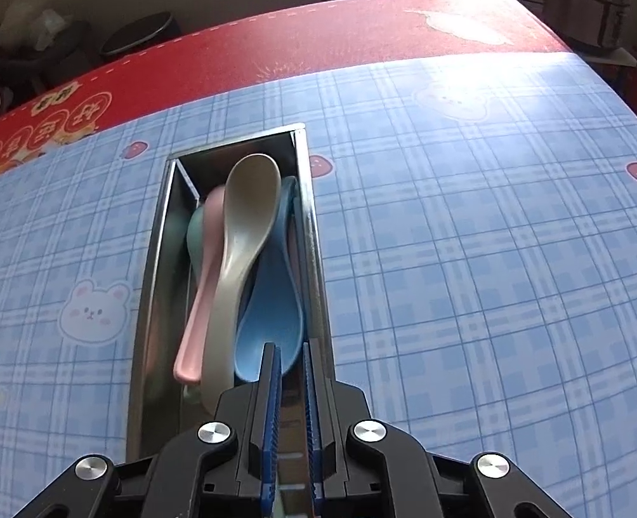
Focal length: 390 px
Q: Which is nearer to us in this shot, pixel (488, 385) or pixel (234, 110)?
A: pixel (488, 385)
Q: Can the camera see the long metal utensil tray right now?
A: yes
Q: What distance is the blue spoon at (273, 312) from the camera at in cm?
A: 19.6 cm
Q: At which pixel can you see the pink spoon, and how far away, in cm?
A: (200, 287), 21.4 cm
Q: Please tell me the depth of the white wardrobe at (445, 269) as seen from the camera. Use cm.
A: not in the image
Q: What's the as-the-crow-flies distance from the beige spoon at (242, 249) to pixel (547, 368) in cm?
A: 17.5 cm
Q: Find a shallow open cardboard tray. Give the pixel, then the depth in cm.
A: can't see any shallow open cardboard tray
